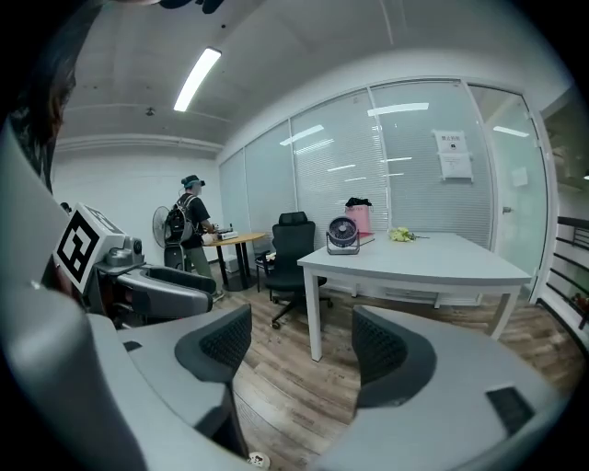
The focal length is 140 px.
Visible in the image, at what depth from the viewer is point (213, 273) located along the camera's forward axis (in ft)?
8.537

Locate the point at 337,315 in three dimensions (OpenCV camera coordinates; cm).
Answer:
(39.5, 76.3, 125.1)

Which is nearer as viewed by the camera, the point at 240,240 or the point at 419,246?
the point at 419,246

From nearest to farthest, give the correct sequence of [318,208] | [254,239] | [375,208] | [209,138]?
[375,208]
[318,208]
[254,239]
[209,138]

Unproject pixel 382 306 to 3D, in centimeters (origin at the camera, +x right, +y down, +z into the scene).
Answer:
(89.7, 71.5, 125.2)

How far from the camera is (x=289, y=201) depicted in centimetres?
192.0

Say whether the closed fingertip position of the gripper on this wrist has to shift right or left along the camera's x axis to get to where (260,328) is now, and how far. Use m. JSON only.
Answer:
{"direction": "left", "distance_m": 0.340}

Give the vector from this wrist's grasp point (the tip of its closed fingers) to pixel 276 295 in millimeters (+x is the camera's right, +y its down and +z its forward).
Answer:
(-250, 644, 1525)

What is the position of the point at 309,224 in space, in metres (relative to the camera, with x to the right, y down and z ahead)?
(0.150, -0.175, 1.686)

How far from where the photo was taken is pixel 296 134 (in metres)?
1.640

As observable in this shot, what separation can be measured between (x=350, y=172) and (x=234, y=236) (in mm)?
1719

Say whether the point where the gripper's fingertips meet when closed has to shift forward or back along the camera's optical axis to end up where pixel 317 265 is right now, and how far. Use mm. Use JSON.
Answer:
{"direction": "forward", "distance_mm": 513}

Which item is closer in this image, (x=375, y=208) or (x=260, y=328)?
(x=260, y=328)

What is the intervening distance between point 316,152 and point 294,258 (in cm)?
131.3

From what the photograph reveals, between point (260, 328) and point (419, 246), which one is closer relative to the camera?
point (419, 246)

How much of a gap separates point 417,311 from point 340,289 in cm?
91.3

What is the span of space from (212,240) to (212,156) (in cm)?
269.9

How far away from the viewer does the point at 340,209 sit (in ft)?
5.010

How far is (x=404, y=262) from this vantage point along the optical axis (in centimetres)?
49.3

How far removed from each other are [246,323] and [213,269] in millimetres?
3374

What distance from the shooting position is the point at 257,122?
2.004 metres

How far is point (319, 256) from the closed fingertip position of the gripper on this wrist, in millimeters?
626

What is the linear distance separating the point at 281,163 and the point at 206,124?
2.462 meters

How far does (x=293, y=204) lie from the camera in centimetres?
189.4

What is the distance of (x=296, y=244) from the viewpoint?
1.617 m

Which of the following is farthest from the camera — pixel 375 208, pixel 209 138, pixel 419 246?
pixel 209 138

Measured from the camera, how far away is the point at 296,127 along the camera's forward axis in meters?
1.616
